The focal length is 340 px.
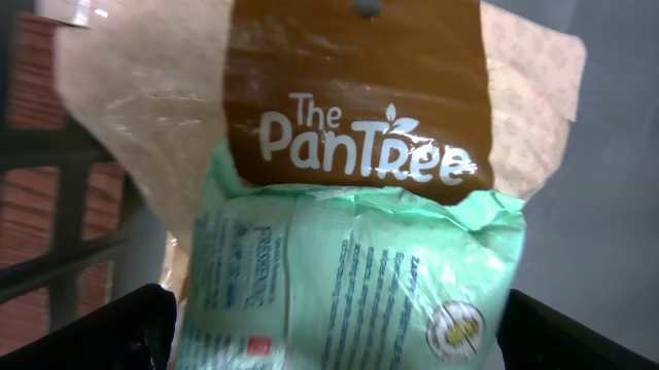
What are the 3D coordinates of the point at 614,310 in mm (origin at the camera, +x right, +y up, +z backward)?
(105, -47, -123)

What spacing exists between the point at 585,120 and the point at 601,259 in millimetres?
51

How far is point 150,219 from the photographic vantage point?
12.4cm

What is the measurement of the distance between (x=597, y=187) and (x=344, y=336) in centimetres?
10.7

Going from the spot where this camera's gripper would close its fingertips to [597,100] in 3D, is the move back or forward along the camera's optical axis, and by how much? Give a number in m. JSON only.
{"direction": "forward", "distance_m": 0.018}

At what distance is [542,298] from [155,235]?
14.9 centimetres

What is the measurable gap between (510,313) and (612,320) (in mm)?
72

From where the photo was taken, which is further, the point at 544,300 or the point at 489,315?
the point at 544,300

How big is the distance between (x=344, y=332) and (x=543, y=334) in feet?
0.148

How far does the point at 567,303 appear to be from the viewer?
0.125 metres

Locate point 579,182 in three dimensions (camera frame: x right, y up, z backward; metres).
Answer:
(0.089, 0.001, -0.118)

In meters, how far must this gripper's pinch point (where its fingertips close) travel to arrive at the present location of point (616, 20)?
0.130

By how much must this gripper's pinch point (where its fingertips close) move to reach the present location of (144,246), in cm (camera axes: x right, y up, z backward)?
(-6.9, 1.1, -3.0)

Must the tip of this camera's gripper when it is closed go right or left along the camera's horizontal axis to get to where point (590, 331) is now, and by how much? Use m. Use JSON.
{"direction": "right", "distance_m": 0.054}

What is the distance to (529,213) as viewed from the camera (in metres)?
0.122

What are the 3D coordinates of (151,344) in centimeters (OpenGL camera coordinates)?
(-4.8, -4.2, -8.9)

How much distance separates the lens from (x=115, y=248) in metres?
0.117

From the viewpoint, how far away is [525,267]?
0.410 ft

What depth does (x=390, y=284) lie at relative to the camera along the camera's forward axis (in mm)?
73

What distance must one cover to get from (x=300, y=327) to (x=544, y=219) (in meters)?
0.100

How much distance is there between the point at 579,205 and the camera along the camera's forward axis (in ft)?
0.391

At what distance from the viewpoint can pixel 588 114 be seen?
114 millimetres

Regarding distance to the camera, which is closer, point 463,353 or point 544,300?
point 463,353

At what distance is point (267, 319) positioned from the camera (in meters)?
0.073
